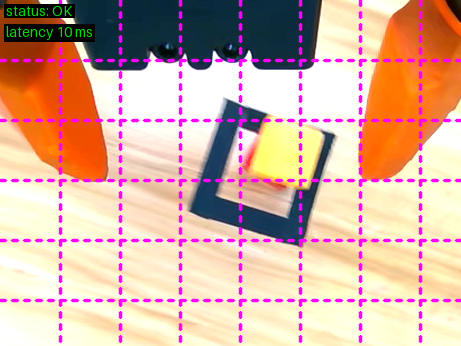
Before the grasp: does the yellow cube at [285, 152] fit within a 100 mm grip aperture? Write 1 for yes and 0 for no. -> 1
